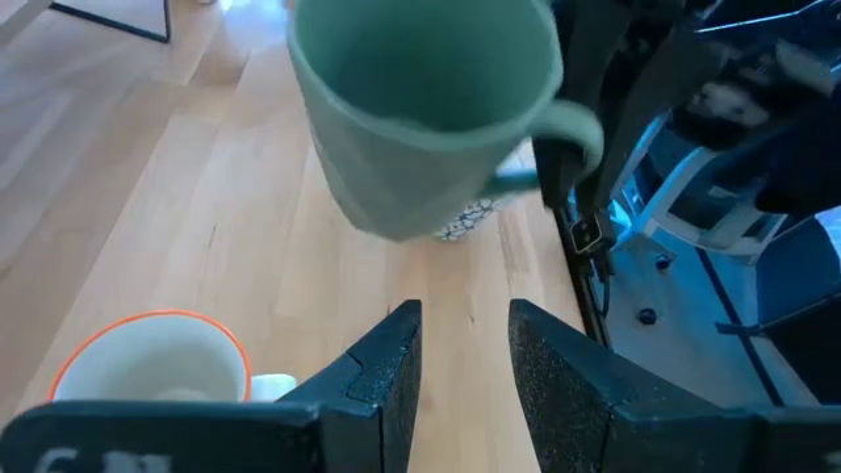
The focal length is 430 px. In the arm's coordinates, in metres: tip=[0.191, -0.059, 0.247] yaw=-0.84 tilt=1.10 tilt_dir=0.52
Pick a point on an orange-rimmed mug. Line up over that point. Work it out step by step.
Orange-rimmed mug: at (145, 361)
Spot straight below the gripper: below the picture
Gap right in the picture ≈ -0.108 m
Gap up in the picture ≈ 0.050 m
Picture right, in the arm's axes = (cos(yaw), sin(yaw)) = (cos(-0.84), sin(-0.84)) = (0.667, -0.745)
Picture up, in the arm's axes = (-sin(yaw), cos(yaw)) = (0.745, 0.667)
Move = gap right × picture right + gap up × picture up = -0.108 × (0.667, -0.745) + 0.050 × (0.745, 0.667) = (-0.035, 0.114) m
New position = tip + move = (0.191, -0.059) + (-0.035, 0.114) = (0.156, 0.055) m
Distance to move = √((-0.035)² + 0.114²) = 0.119 m
Already lined up (within 0.02 m)? 0.119 ≥ 0.02, so no
